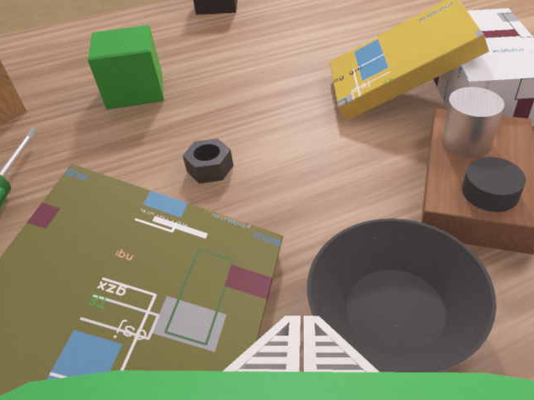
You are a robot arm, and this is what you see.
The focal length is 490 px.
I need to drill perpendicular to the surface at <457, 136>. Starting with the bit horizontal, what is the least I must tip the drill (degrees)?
0
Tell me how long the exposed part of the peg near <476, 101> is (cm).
2.9
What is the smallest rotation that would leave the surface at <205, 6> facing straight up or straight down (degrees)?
90
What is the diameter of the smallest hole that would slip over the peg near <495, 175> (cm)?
3.0
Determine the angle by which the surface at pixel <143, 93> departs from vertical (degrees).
0
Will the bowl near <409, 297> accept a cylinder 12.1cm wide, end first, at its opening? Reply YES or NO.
NO
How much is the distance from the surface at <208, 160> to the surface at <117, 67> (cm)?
9.9
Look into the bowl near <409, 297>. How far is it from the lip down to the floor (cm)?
1.9
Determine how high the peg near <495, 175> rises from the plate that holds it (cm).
1.2
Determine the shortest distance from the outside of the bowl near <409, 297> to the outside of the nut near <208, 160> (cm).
9.3
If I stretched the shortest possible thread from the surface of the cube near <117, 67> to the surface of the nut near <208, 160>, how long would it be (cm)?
7.6
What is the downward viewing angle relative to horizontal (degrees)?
44
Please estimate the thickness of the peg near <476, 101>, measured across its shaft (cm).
3.0
